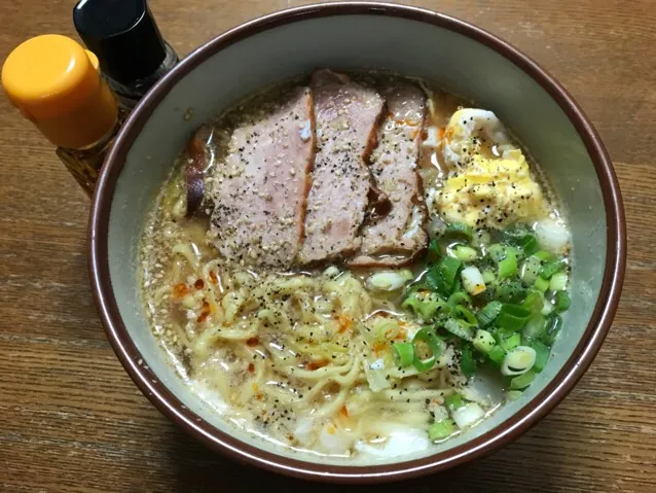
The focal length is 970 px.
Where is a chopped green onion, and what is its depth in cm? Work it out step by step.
Location: (432, 346)
Edges: (423, 371), (431, 327)
Span in pixels = √((431 − 423)² + (371 − 327)²) = 45 px
Physical span ≈ 1.5 cm
Depth = focal length × physical span ÷ span in pixels = 970 × 1.5 ÷ 45 = 32.3 cm
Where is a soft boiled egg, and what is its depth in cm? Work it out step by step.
Location: (485, 175)
Edges: (454, 113), (511, 223)
Span in pixels = √((511 − 454)² + (223 − 113)²) = 124 px
Physical span ≈ 4.6 cm
Depth = focal length × physical span ÷ span in pixels = 970 × 4.6 ÷ 124 = 36.0 cm
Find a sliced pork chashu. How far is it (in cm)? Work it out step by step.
Location: (339, 166)
Edges: (329, 258), (348, 77)
Span in pixels = √((348 − 329)² + (258 − 77)²) = 182 px
Physical span ≈ 6.9 cm
Depth = focal length × physical span ÷ span in pixels = 970 × 6.9 ÷ 182 = 36.8 cm
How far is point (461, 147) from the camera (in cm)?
36.5
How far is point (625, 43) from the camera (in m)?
0.400
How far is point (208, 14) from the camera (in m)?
0.413
